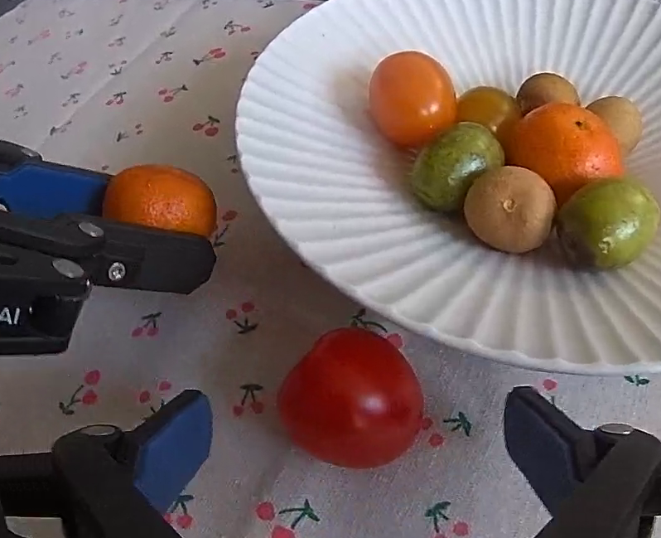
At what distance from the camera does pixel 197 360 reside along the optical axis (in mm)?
198

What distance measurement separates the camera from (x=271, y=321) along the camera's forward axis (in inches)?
8.05

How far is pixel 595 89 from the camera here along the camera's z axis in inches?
9.46

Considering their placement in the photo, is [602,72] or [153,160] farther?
[153,160]

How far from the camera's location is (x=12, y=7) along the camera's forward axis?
1.537ft

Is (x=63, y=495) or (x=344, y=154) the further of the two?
(x=344, y=154)

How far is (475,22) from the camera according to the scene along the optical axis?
0.853ft

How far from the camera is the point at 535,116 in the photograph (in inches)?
7.81

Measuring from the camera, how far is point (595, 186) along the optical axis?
17.5 cm

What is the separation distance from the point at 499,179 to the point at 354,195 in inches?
1.83

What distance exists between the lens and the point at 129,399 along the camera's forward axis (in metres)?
0.19

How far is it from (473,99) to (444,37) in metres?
0.06

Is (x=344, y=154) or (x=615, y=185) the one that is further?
(x=344, y=154)

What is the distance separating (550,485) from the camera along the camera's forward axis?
0.324 feet

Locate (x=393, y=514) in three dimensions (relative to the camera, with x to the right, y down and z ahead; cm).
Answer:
(1.7, 6.7, 15.8)

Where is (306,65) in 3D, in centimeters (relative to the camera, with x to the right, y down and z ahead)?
(-1.0, -8.0, 23.3)

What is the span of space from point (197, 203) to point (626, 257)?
5.20 inches

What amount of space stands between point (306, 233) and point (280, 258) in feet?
0.17

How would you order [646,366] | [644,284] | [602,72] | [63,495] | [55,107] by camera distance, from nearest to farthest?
[63,495], [646,366], [644,284], [602,72], [55,107]

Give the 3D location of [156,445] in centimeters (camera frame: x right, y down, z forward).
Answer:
(-2.9, 2.9, 9.8)

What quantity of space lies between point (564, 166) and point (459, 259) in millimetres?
47

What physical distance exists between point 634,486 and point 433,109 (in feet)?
0.52

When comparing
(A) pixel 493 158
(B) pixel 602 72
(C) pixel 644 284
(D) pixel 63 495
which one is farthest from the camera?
(B) pixel 602 72
